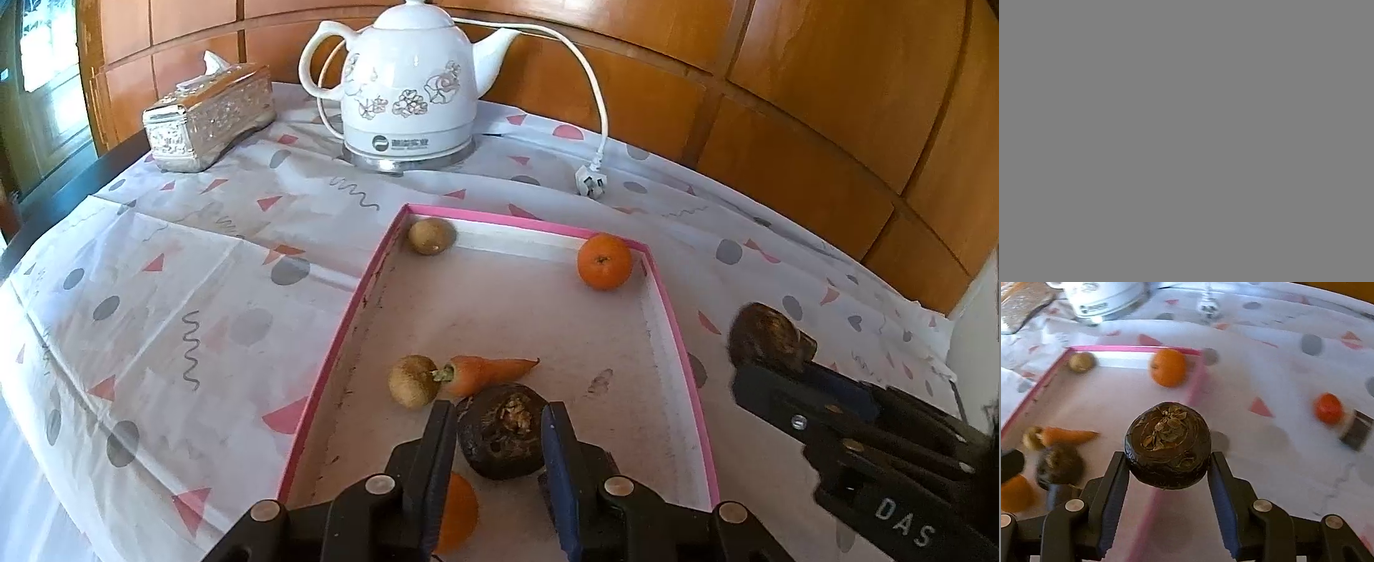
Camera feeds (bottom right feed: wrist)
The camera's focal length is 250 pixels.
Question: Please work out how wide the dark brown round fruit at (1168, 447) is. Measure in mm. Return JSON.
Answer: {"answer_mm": 40}

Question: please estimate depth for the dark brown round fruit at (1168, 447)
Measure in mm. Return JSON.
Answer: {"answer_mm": 107}

